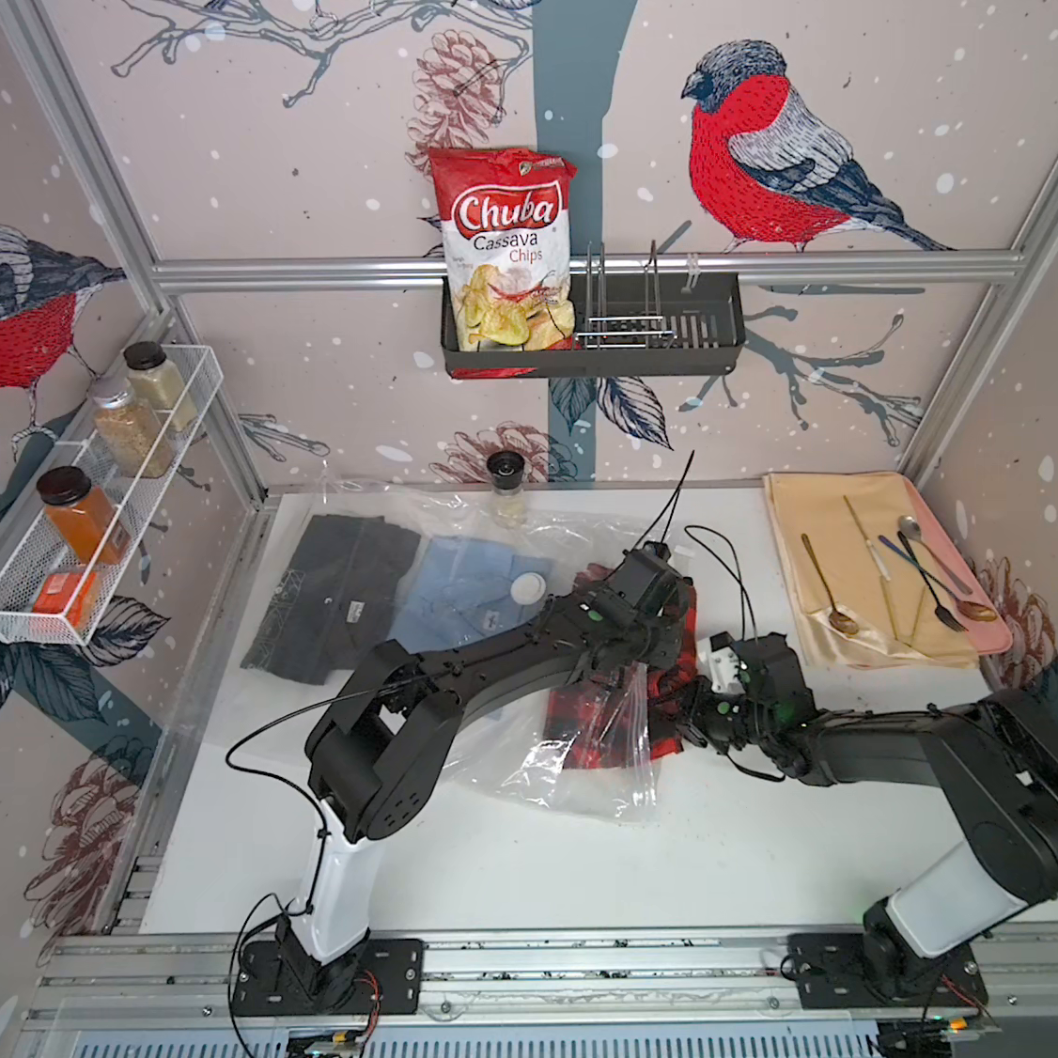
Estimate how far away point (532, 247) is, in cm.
83.5
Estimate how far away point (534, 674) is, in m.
0.607
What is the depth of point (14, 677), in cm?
73.3
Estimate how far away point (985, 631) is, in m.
1.024
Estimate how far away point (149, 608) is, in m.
0.980
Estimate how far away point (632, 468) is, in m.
1.261
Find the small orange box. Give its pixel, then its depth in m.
(55, 595), 0.679 m
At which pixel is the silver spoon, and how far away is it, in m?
(910, 528), 1.154 m
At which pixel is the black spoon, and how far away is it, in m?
(950, 619), 1.043 m
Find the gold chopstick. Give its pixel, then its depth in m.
(878, 557), 1.123 m
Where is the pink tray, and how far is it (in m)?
(988, 630), 1.024 m
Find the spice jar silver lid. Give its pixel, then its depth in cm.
(133, 442), 77.5 cm
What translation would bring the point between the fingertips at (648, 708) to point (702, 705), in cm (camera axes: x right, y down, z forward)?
5.2, -2.6, -8.9
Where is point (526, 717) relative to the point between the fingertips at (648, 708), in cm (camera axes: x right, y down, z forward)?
-16.6, 1.8, 2.7
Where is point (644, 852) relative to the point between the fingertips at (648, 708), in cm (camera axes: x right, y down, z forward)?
-1.9, 15.4, -8.8
